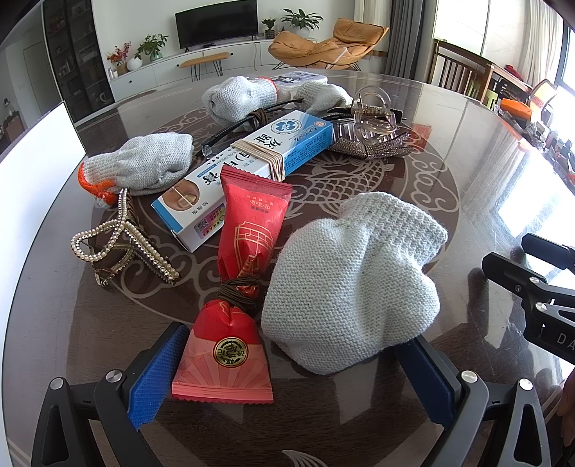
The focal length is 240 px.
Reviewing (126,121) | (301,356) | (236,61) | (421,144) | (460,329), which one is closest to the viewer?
(301,356)

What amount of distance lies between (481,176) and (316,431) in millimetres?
291

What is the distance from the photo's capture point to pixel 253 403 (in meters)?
0.090

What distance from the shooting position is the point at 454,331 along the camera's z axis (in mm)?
106

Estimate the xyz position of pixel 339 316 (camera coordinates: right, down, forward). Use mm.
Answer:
(19, 29, 81)

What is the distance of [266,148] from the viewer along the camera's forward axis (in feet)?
0.523

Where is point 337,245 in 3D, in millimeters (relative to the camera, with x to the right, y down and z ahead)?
(19, 5, 92)

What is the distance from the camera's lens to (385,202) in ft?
0.341

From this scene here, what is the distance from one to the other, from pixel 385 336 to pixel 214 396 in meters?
0.074

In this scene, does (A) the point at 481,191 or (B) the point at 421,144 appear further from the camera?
(B) the point at 421,144

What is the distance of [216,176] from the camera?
0.484 ft

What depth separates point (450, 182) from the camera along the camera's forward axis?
0.628 ft

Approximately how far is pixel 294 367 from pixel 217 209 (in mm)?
97

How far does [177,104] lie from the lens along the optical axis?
0.331 m

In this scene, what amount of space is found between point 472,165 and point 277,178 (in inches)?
9.39

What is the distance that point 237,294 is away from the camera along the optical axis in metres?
0.102

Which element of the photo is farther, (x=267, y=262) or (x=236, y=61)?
(x=236, y=61)

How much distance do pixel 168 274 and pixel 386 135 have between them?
179 mm

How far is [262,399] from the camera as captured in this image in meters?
0.087

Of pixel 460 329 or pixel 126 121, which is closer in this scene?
pixel 460 329

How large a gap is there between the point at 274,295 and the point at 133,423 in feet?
0.227

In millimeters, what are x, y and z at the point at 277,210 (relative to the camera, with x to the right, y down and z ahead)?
(-5, -12, 128)

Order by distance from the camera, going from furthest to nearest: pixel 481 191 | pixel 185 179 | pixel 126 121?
pixel 126 121, pixel 481 191, pixel 185 179
